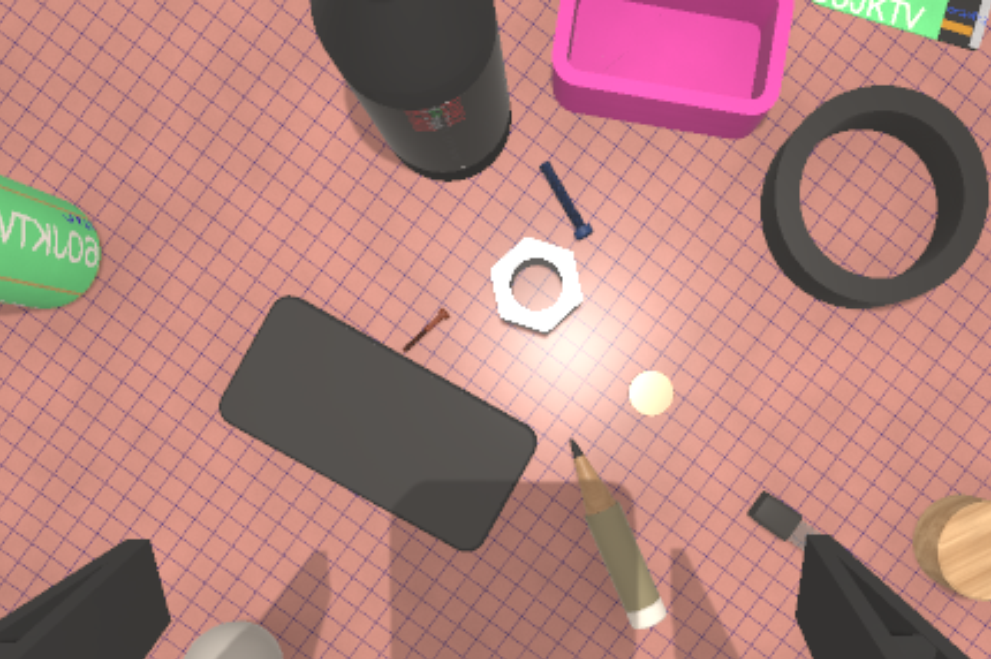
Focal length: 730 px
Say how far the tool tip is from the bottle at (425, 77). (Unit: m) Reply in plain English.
Measured from the fingertips, the bottle at (425, 77) is 0.189 m away.
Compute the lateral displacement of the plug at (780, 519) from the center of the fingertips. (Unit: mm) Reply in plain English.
The left/right displacement of the plug at (780, 519) relative to the tool tip is 116 mm to the right.
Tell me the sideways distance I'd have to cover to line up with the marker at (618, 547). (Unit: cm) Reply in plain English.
The left/right displacement of the marker at (618, 547) relative to the tool tip is 3.8 cm to the right.
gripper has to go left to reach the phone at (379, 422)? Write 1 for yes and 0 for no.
1
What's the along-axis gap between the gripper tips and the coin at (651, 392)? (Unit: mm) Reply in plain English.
Depth-wise, along the approach, the coin at (651, 392) lies in front of the fingers by 228 mm.
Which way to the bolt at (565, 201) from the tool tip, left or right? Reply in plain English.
The side of the gripper that the bolt at (565, 201) is on is the right.
